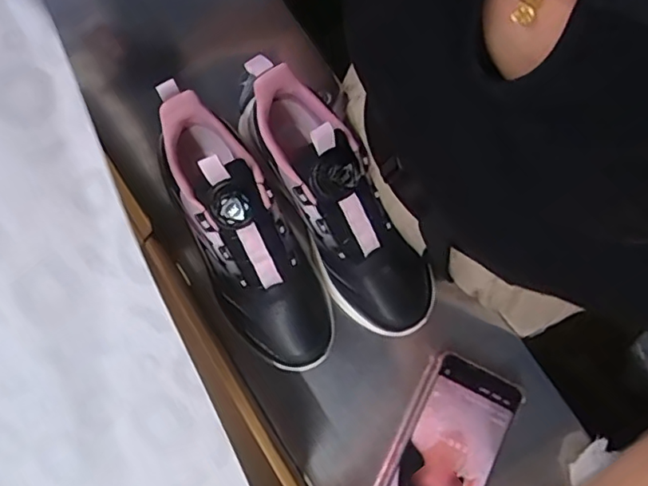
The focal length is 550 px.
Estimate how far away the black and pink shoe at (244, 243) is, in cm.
47.0
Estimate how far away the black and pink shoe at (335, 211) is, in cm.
47.6
